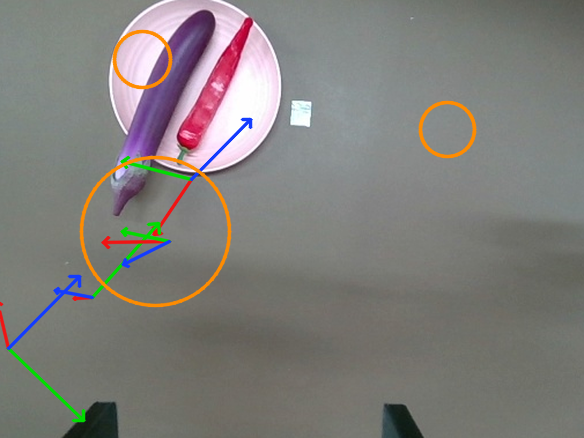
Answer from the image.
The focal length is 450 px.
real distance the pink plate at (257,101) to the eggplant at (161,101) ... 4.4 inches
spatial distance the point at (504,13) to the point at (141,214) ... 20.0 inches
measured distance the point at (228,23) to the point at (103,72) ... 6.3 inches
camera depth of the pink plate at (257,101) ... 21.5 inches
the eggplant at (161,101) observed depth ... 19.9 inches
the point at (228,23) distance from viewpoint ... 20.9 inches
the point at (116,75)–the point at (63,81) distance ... 2.9 inches
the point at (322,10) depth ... 21.6 inches
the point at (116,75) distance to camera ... 20.5 inches
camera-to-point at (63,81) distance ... 21.1 inches
